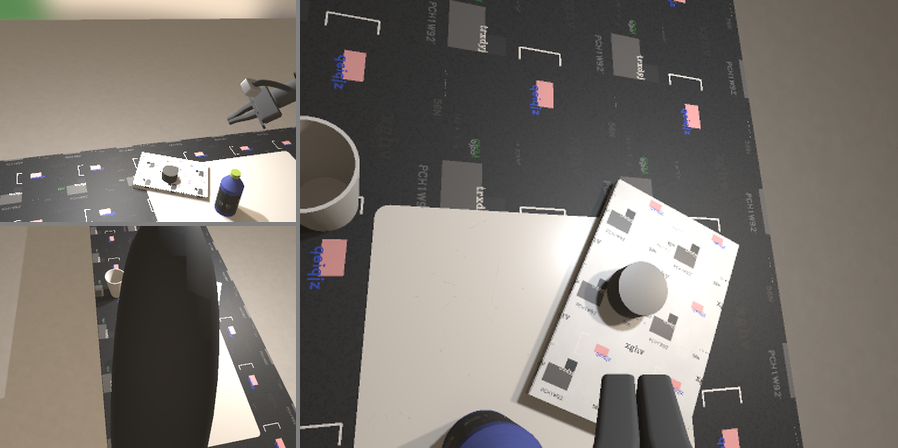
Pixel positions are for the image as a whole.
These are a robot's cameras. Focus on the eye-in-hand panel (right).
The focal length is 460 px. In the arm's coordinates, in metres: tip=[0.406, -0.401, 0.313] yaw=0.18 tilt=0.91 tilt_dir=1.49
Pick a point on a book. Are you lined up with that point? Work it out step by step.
Book: at (637, 341)
Spot straight below the gripper: (483, 369)
Gap right in the picture: about 0.153 m
Gap up in the picture: about 0.029 m
Picture right, in the arm's axes = (cos(yaw), sin(yaw)) = (cos(0.18), sin(0.18)) = (0.984, 0.179)
Picture up, in the arm's axes = (-sin(yaw), cos(yaw)) = (-0.179, 0.984)
Move = gap right * picture right + gap up * picture up = 0.153 * (0.984, 0.179) + 0.029 * (-0.179, 0.984) = (0.145, 0.056) m
Target = tip + move = (0.406, -0.401) + (0.145, 0.056) = (0.551, -0.345) m
Length of the move = sqrt(0.145^2 + 0.056^2) = 0.155 m
Lined up (within 0.02 m)? 0.155 >= 0.02, so no
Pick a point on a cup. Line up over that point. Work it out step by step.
Cup: at (327, 175)
Spot straight below the gripper: (483, 369)
Gap right in the picture: about -0.157 m
Gap up in the picture: about 0.172 m
Picture right, in the arm's axes = (cos(yaw), sin(yaw)) = (cos(0.18), sin(0.18)) = (0.984, 0.179)
Picture up, in the arm's axes = (-sin(yaw), cos(yaw)) = (-0.179, 0.984)
Move = gap right * picture right + gap up * picture up = -0.157 * (0.984, 0.179) + 0.172 * (-0.179, 0.984) = (-0.185, 0.141) m
Target = tip + move = (0.406, -0.401) + (-0.185, 0.141) = (0.221, -0.260) m
Length of the move = sqrt((-0.185)^2 + 0.141^2) = 0.233 m
Already lined up (within 0.02 m)? 0.233 >= 0.02, so no
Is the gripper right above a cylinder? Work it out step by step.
Cylinder: at (637, 289)
Spot straight below the gripper: (483, 369)
Gap right in the picture: about 0.138 m
Gap up in the picture: about 0.078 m
Picture right, in the arm's axes = (cos(yaw), sin(yaw)) = (cos(0.18), sin(0.18)) = (0.984, 0.179)
Picture up, in the arm's axes = (-sin(yaw), cos(yaw)) = (-0.179, 0.984)
Move = gap right * picture right + gap up * picture up = 0.138 * (0.984, 0.179) + 0.078 * (-0.179, 0.984) = (0.122, 0.101) m
Target = tip + move = (0.406, -0.401) + (0.122, 0.101) = (0.528, -0.300) m
Length of the move = sqrt(0.122^2 + 0.101^2) = 0.158 m
Lined up (within 0.02 m)? 0.158 >= 0.02, so no
